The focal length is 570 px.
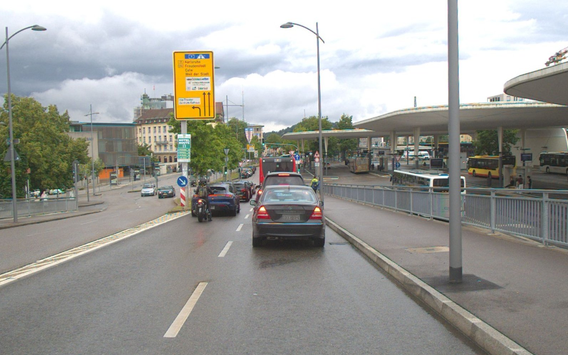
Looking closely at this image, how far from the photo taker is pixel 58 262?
35.2 feet

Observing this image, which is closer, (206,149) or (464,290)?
(464,290)

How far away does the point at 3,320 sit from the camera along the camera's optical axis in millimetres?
6378

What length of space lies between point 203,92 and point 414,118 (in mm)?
19718

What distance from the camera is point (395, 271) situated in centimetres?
935

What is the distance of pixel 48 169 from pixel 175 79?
3252 cm

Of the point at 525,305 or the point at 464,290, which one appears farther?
the point at 464,290

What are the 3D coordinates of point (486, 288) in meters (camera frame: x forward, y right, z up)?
(7.05, 2.49, -1.30)

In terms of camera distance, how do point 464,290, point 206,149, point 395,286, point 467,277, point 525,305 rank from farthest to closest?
point 206,149 > point 395,286 > point 467,277 > point 464,290 > point 525,305

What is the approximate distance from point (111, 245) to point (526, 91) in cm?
1945

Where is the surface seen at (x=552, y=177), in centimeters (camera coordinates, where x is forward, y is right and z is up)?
(7415, 3459, 2)

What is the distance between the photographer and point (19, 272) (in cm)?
980

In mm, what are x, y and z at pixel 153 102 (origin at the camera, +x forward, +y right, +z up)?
(32270, -7320, 3994)

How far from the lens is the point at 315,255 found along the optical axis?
1183 cm

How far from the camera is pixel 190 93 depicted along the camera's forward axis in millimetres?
32773

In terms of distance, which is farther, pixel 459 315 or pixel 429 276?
pixel 429 276

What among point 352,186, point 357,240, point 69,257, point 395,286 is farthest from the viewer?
point 352,186

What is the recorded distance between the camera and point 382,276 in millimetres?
9328

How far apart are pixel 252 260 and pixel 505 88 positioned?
18.9 meters

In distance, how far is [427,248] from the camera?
435 inches

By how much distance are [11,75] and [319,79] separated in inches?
563

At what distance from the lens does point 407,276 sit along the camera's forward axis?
8.55 metres

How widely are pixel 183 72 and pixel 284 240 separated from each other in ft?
70.1
